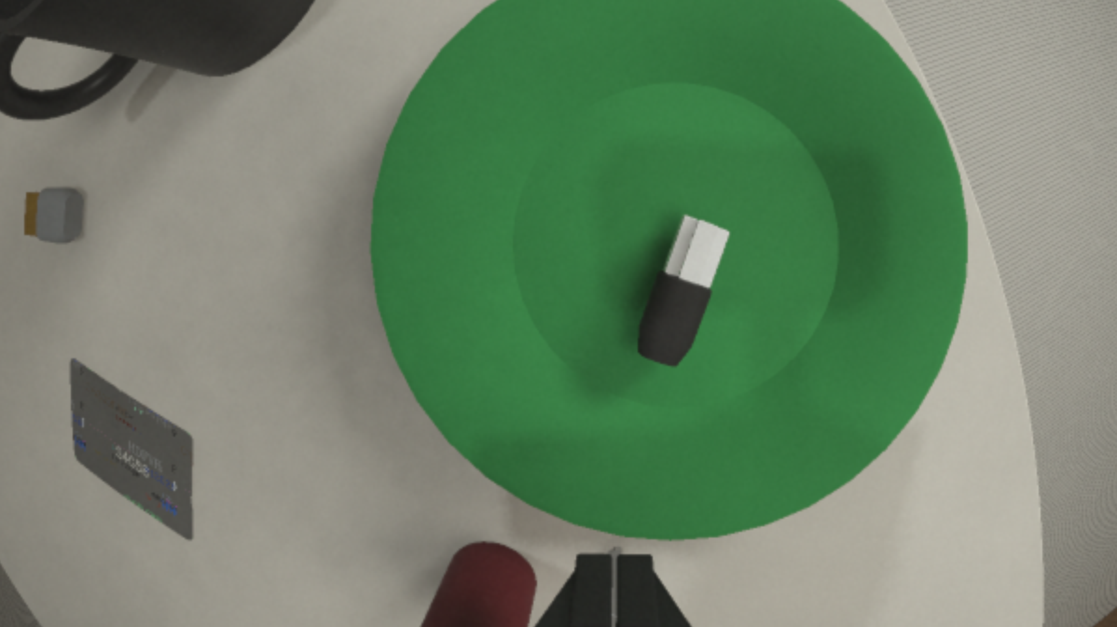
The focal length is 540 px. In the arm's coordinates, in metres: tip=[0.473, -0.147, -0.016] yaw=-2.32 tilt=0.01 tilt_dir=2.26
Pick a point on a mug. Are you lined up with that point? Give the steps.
Mug: at (181, 12)
Where the gripper would land: (615, 482)
Gap right in the picture ≈ -0.106 m
Gap up in the picture ≈ 0.132 m
Picture right, in the arm's axes = (cos(yaw), sin(yaw)) = (cos(-2.32), sin(-2.32)) = (-0.681, -0.732)
Picture up, in the arm's axes = (-sin(yaw), cos(yaw)) = (0.732, -0.681)
Move = gap right × picture right + gap up × picture up = -0.106 × (-0.681, -0.732) + 0.132 × (0.732, -0.681) = (0.169, -0.012) m
Goal = tip + move = (0.473, -0.147) + (0.169, -0.012) = (0.642, -0.159) m
Length of the move = √(0.169² + (-0.012)²) = 0.169 m
Lined up (within 0.02 m)? 0.169 ≥ 0.02, so no
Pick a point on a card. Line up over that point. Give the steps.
Card: at (133, 448)
Where the gripper would land: (615, 482)
Gap right in the picture ≈ -0.200 m
Gap up in the picture ≈ -0.005 m, after correcting for the viewing angle (in raw pixels, the point is above the landing spot)
Picture right, in the arm's axes = (cos(yaw), sin(yaw)) = (cos(-2.32), sin(-2.32)) = (-0.681, -0.732)
Picture up, in the arm's axes = (-sin(yaw), cos(yaw)) = (0.732, -0.681)
Move = gap right × picture right + gap up × picture up = -0.200 × (-0.681, -0.732) + (-0.005) × (0.732, -0.681) = (0.133, 0.150) m
Goal = tip + move = (0.473, -0.147) + (0.133, 0.150) = (0.606, 0.003) m
Length of the move = √(0.133² + 0.150²) = 0.200 m
Lined up already (within 0.02 m)? 0.200 ≥ 0.02, so no
